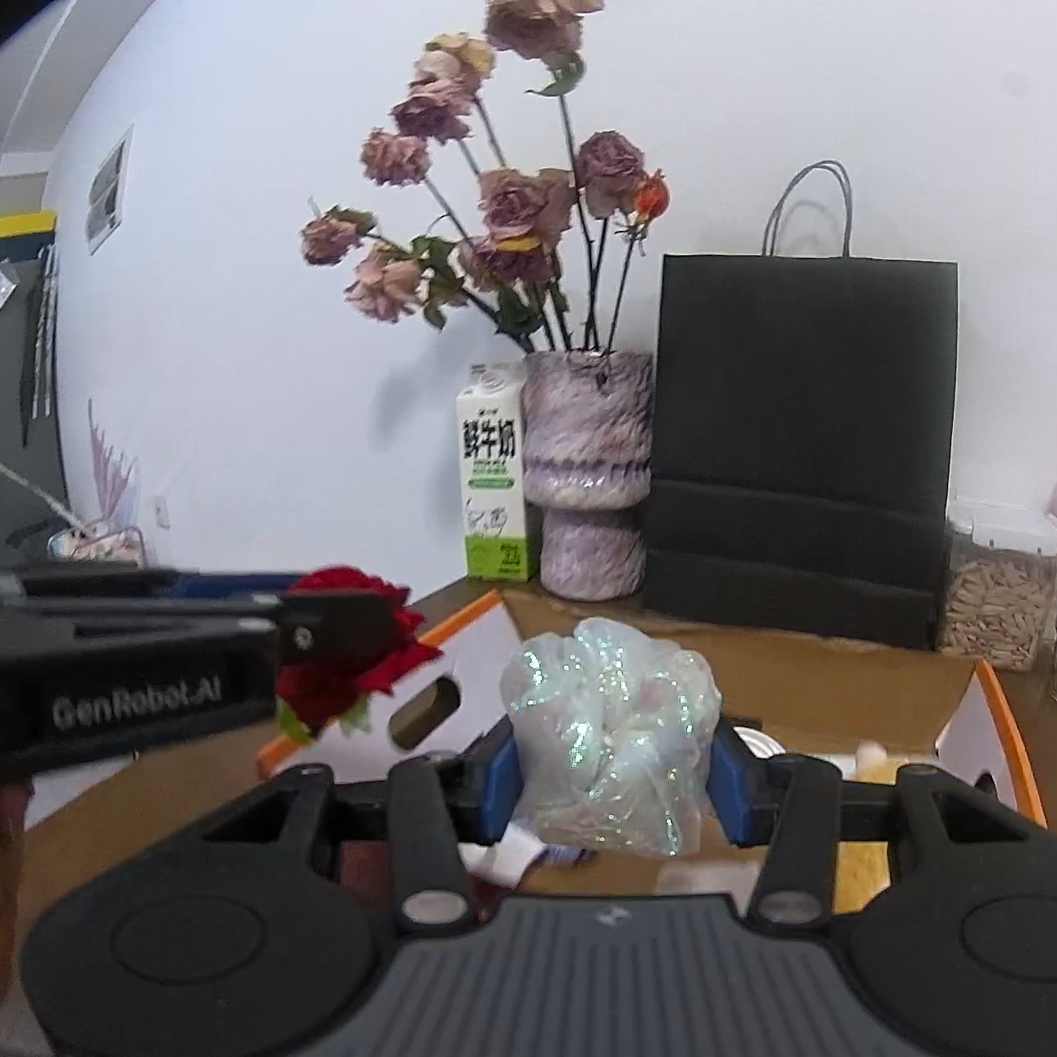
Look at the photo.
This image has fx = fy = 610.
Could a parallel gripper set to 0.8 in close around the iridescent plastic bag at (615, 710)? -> No.
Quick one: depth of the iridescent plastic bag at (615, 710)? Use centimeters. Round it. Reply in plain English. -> The iridescent plastic bag at (615, 710) appears at a camera distance of 12 cm.
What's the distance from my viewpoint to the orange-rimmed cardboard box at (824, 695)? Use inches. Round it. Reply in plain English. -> Seen from the camera, the orange-rimmed cardboard box at (824, 695) lies at a depth of 14 in.
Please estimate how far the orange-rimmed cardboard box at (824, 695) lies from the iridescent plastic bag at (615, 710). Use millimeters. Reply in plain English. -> The segment joining the orange-rimmed cardboard box at (824, 695) and the iridescent plastic bag at (615, 710) has a length of 277 mm.
